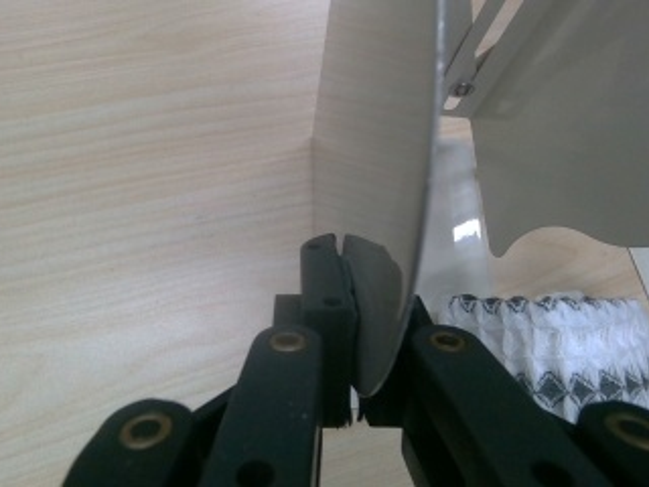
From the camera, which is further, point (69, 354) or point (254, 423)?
point (69, 354)

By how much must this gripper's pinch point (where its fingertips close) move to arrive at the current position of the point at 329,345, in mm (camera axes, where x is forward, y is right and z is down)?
(-32, -2, 11)

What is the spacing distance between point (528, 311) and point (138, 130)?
19.9cm

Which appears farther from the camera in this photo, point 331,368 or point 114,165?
point 114,165

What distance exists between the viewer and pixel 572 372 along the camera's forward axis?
159 millimetres

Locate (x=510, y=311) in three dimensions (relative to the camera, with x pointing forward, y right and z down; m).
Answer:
(0.168, 0.069, 0.025)

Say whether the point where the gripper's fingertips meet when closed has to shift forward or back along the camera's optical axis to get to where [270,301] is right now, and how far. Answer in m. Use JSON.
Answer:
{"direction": "forward", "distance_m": 0.088}

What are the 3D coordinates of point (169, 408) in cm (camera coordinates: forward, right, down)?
(5.9, -2.1, 2.3)

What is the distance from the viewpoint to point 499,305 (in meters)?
0.17

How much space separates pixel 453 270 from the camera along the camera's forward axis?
0.719 ft

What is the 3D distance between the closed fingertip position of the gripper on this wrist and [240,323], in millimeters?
97

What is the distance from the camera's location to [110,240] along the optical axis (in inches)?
7.96

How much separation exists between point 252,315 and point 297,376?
5.41 inches

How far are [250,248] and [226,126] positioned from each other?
6.9 cm

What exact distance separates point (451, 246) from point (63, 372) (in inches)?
7.36

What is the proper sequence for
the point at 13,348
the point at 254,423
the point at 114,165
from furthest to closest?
the point at 114,165
the point at 13,348
the point at 254,423

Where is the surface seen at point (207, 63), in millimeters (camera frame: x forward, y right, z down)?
(243, -65, -101)

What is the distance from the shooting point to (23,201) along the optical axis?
20.3cm

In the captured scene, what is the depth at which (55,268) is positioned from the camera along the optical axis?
7.65 inches

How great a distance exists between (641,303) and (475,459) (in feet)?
0.72

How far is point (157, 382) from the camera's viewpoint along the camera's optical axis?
18.4cm

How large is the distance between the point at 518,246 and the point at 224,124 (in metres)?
0.16

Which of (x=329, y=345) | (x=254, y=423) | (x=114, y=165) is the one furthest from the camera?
(x=114, y=165)

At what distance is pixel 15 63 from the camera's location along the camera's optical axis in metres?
0.23

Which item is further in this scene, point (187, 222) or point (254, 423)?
point (187, 222)

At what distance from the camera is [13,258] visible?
193 millimetres

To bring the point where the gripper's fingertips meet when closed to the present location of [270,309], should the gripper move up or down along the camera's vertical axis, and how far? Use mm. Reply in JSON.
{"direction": "down", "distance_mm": 23}
